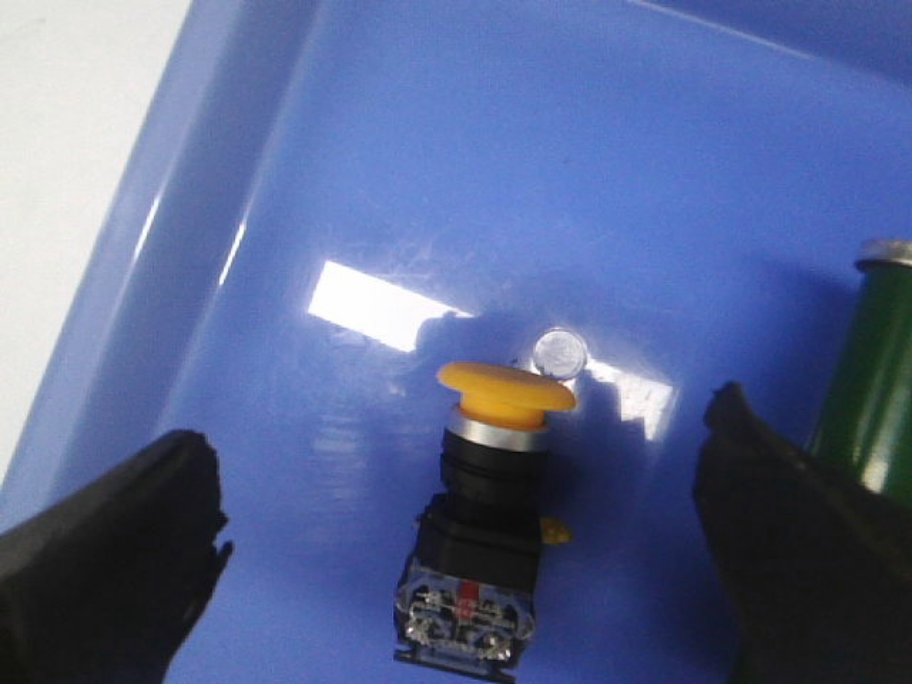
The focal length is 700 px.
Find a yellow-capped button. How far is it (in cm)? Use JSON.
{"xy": [505, 398], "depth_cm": 18.4}
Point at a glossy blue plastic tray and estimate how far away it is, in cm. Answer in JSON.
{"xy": [375, 193], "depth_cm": 22.4}
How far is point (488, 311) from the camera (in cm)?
22.0
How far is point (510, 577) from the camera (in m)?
0.19
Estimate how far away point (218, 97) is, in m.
0.21
